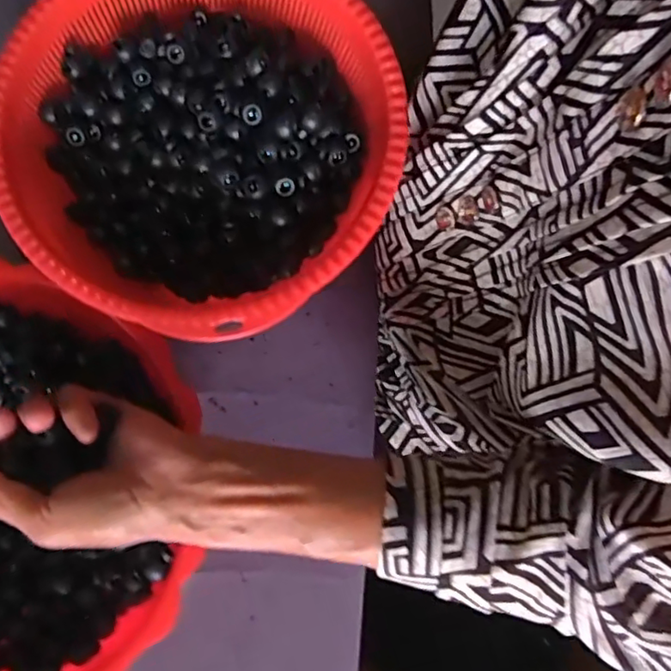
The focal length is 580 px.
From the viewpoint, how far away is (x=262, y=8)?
1.223 ft

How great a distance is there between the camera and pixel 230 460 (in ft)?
0.932

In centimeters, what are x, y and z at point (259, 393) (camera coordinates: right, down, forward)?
(-5.3, 4.0, 39.1)

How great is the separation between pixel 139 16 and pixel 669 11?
11.85 inches

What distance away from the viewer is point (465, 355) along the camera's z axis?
14.52 inches

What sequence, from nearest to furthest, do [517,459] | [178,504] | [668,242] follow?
[668,242] < [178,504] < [517,459]

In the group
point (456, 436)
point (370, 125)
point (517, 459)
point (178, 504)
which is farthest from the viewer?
point (456, 436)

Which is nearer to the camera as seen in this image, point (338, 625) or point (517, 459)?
point (517, 459)

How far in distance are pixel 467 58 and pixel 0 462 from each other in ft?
1.072

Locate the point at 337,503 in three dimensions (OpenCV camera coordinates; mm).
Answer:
(-1, 80, 282)

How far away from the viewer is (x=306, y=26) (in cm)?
37.0

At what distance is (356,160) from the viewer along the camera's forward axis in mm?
363

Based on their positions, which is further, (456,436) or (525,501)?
(456,436)

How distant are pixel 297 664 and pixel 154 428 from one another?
191 mm

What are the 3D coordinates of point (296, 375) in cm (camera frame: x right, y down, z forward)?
(-2.9, 2.8, 39.7)

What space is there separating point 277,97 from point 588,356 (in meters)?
0.224

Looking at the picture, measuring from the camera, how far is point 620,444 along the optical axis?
0.251 m

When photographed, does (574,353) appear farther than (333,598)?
No

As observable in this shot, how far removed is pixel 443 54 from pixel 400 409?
237 mm

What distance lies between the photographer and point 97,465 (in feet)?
0.891

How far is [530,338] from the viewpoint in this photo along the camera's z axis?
309 millimetres

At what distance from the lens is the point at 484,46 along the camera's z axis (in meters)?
0.321

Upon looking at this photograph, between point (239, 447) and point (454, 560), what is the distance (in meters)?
0.114
